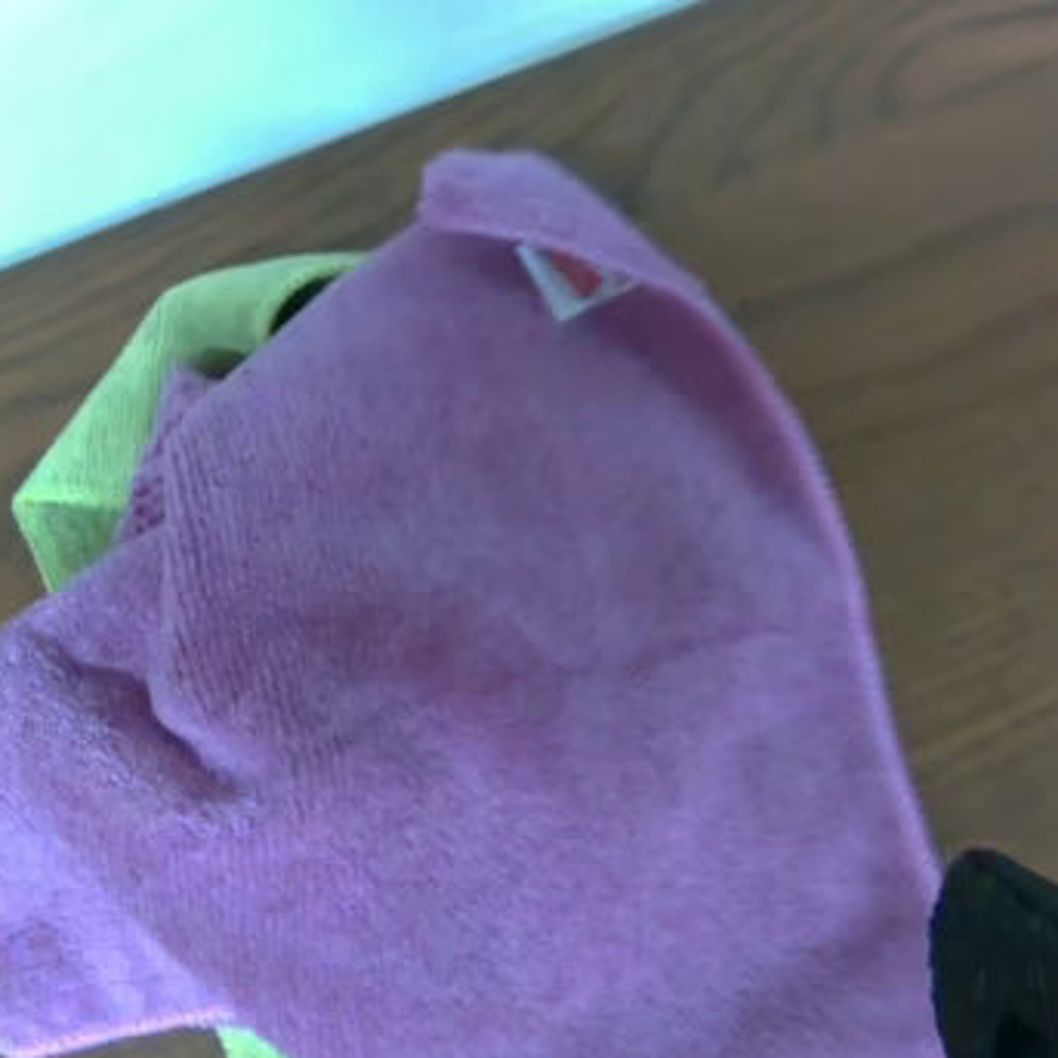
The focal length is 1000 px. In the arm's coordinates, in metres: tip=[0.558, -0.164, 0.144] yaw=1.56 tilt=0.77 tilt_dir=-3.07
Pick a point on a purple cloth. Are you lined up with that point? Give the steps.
Purple cloth: at (430, 791)
Going straight down, the gripper lands at: (488, 911)
Gap right in the picture: about -0.010 m
Gap up in the picture: about 0.022 m
Picture right, in the arm's axes = (cos(yaw), sin(yaw)) = (cos(1.56), sin(1.56)) = (0.011, 1.000)
Picture up, in the arm's axes = (-sin(yaw), cos(yaw)) = (-1.000, 0.011)
Move = gap right * picture right + gap up * picture up = -0.010 * (0.011, 1.000) + 0.022 * (-1.000, 0.011) = (-0.022, -0.010) m
New position = tip + move = (0.558, -0.164) + (-0.022, -0.010) = (0.536, -0.174) m
Distance to move = sqrt((-0.022)^2 + (-0.010)^2) = 0.024 m
Lined up (within 0.02 m)? 0.024 >= 0.02, so no
